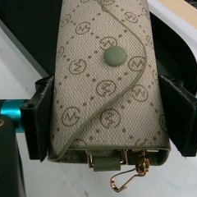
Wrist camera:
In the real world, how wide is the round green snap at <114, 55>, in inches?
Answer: 0.4 inches.
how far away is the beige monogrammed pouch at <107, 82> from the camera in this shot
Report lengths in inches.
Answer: 3.4 inches.
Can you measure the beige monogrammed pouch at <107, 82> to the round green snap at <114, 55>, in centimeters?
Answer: 1.4 centimeters.
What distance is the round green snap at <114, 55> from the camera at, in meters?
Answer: 0.087 meters.
